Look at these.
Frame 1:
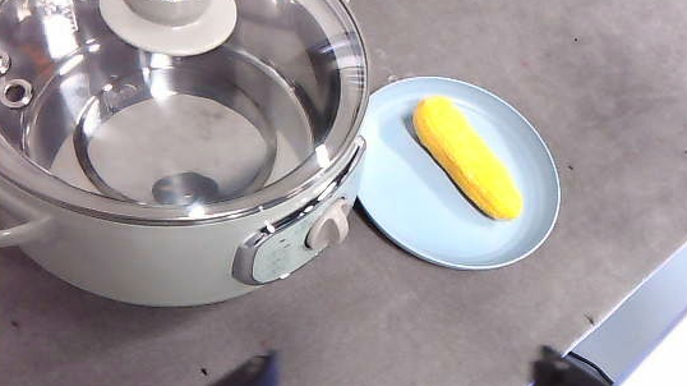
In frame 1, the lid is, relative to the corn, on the left.
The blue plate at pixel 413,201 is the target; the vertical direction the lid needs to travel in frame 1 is down.
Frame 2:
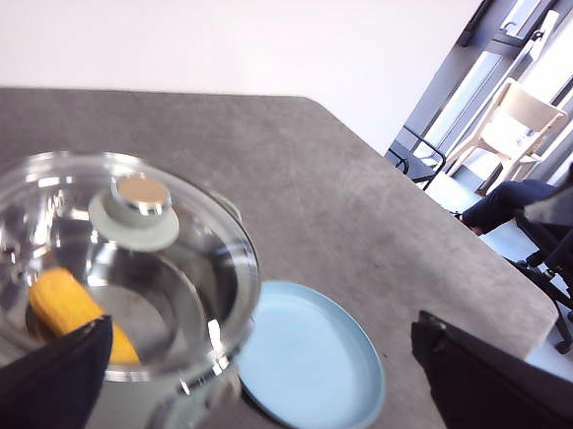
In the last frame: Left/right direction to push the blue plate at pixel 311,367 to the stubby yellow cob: left.
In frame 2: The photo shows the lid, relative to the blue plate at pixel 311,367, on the left.
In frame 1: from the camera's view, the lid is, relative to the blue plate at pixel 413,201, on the left.
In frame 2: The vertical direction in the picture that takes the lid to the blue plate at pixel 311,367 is down.
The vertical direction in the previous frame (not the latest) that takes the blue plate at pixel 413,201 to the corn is up.
